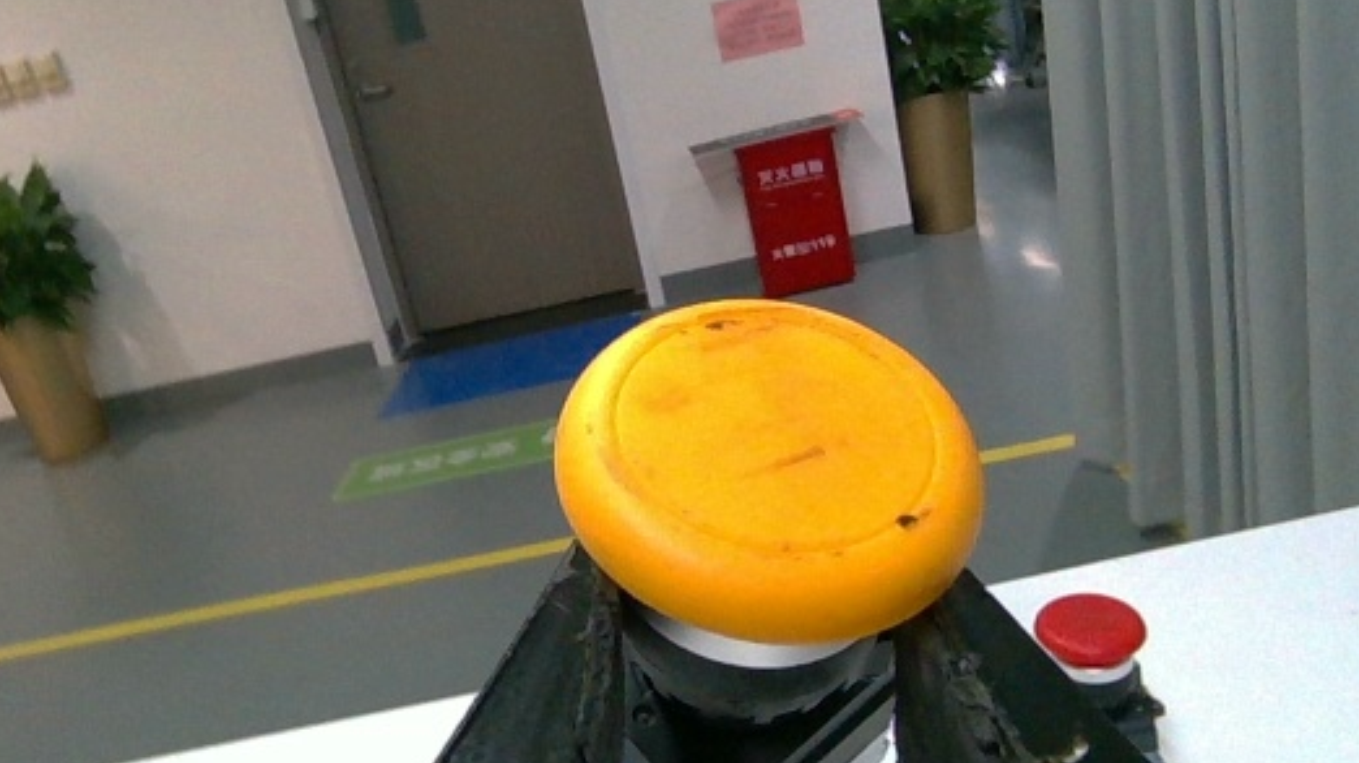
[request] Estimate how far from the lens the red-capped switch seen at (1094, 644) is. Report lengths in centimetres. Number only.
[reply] 37.0
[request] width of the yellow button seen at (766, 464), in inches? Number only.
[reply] 1.4
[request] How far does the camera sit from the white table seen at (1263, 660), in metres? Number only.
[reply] 0.452
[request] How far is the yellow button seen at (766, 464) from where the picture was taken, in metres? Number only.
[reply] 0.084
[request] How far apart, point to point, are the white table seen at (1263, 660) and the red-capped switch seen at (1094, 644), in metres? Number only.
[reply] 0.142
